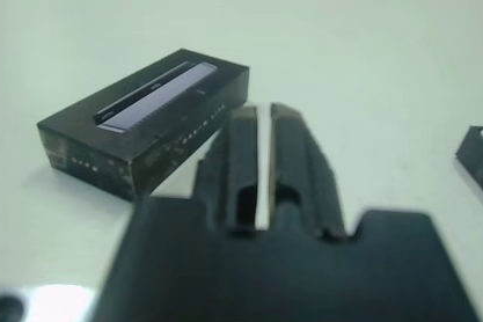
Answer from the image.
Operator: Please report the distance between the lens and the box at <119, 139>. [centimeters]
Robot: 15.6 centimeters
